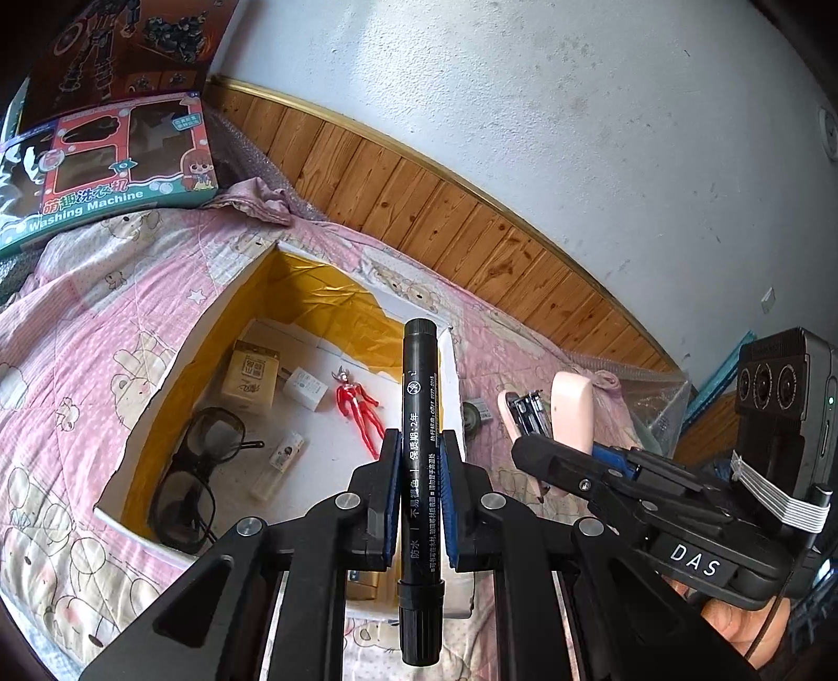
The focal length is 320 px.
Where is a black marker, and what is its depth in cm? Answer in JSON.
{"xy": [419, 377], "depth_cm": 12.2}
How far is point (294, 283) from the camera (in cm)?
34.1
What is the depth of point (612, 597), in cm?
4.2
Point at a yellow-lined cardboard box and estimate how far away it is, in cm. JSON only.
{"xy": [325, 304], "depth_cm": 36.0}
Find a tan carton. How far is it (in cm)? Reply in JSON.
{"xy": [250, 375], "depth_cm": 29.4}
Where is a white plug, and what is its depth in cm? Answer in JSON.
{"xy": [307, 387], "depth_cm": 33.1}
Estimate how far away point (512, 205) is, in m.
0.62
